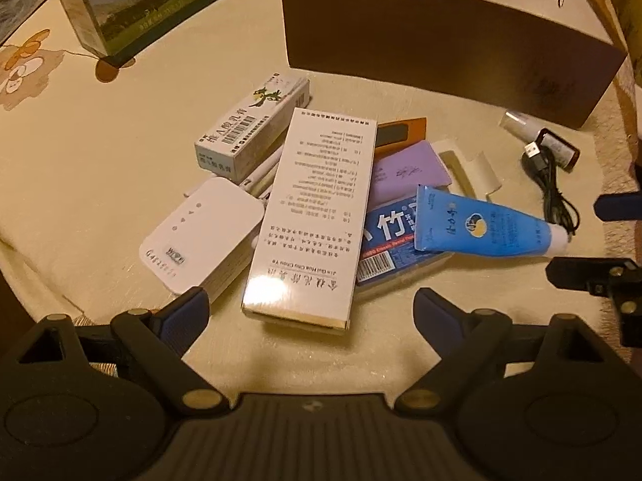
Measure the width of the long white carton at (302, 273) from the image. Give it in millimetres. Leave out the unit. 57
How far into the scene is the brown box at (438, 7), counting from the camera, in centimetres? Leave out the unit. 27.6
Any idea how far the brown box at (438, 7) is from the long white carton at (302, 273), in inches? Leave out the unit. 9.7
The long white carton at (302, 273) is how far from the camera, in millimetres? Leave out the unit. 204
